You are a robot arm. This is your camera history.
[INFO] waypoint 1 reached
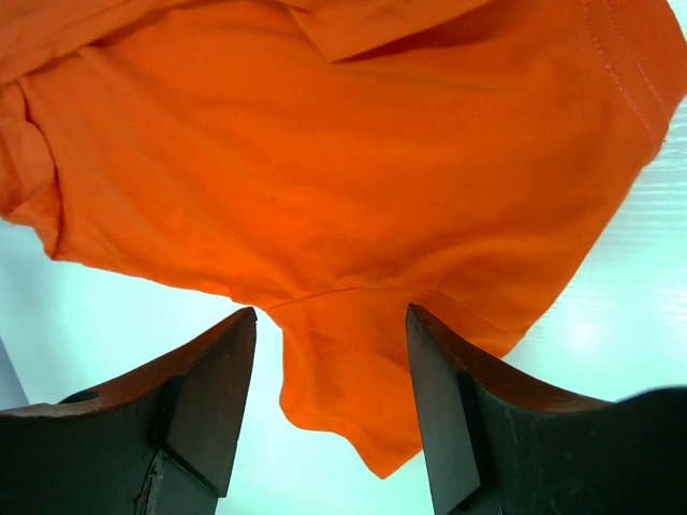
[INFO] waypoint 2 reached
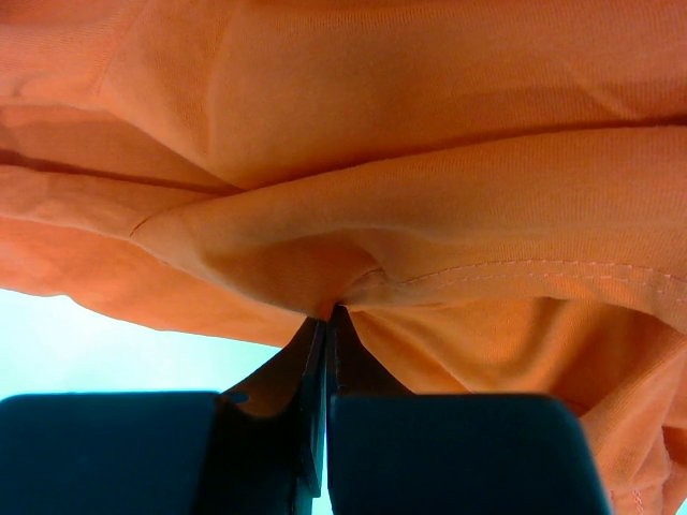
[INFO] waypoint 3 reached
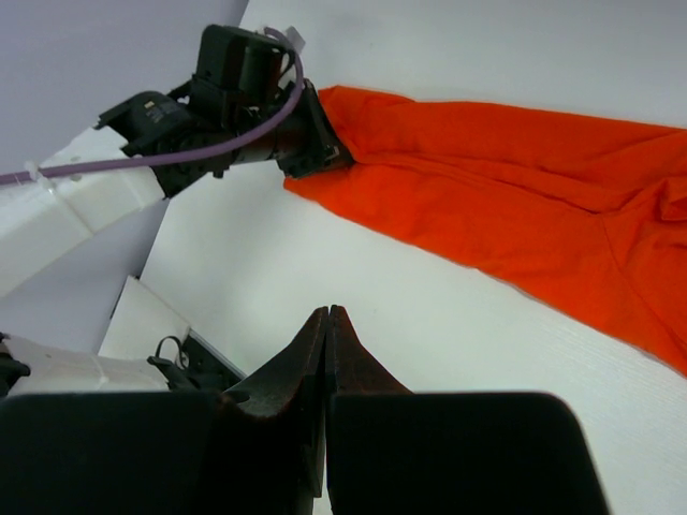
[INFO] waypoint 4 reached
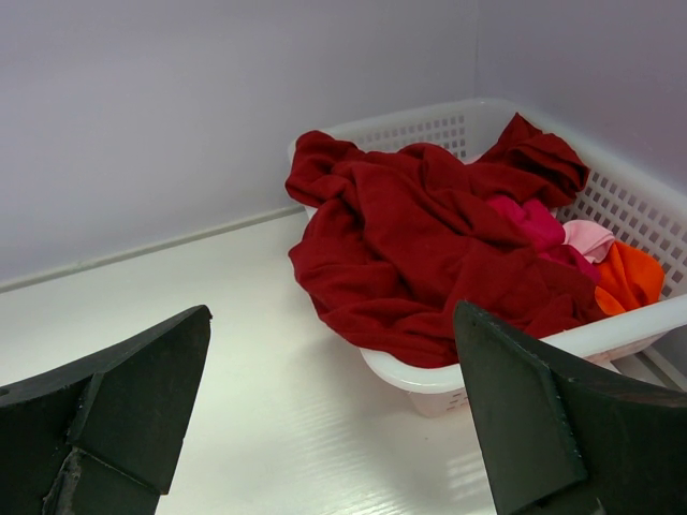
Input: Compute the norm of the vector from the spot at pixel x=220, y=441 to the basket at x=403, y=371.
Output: 17.8 centimeters
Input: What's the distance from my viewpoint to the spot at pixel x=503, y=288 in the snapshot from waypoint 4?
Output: 27.0 centimeters
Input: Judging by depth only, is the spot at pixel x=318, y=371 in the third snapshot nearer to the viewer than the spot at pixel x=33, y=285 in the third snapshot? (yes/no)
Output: yes
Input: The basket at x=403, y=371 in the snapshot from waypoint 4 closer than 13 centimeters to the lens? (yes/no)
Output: no
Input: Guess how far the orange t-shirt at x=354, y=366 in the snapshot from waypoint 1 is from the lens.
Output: 30.4 centimeters
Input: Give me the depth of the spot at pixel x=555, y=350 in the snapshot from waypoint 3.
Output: 44.2 centimeters
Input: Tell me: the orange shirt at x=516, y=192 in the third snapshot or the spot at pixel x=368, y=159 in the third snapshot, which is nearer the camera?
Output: the orange shirt at x=516, y=192 in the third snapshot
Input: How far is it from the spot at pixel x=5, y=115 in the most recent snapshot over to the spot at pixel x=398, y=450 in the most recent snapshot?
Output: 49.7 centimeters
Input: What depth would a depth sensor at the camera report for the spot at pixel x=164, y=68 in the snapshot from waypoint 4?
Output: 44.6 centimeters
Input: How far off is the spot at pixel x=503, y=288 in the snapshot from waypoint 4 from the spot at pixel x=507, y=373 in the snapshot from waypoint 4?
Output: 17.7 centimeters
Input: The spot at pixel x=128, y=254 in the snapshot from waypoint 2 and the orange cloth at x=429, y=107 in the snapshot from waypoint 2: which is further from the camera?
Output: the spot at pixel x=128, y=254 in the snapshot from waypoint 2
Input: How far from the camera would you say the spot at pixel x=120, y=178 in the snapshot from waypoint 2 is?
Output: 15.0 centimeters
